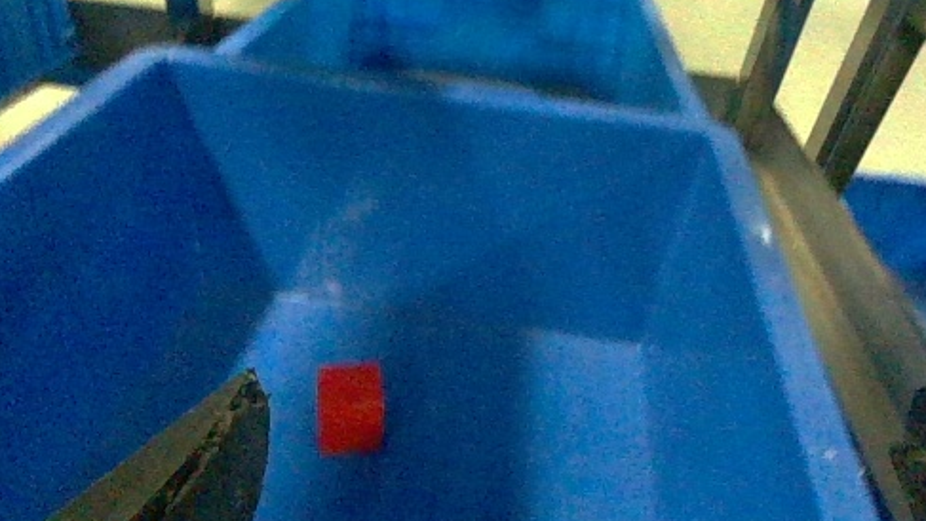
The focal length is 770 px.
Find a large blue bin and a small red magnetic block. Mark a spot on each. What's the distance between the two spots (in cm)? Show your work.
Large blue bin: pixel (573, 33), depth ≈ 87.3 cm
Small red magnetic block: pixel (350, 386), depth ≈ 43.0 cm
Offset across the image ≈ 35.3 cm
Depth offset = 87.3 − 43.0 = 44.3 cm
Straight-line distance = √(offset across the image² + depth offset²) = √(35.3² + 44.3²) = 56.6 cm
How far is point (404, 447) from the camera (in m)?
0.45
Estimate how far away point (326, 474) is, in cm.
42.4
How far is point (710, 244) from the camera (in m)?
0.41
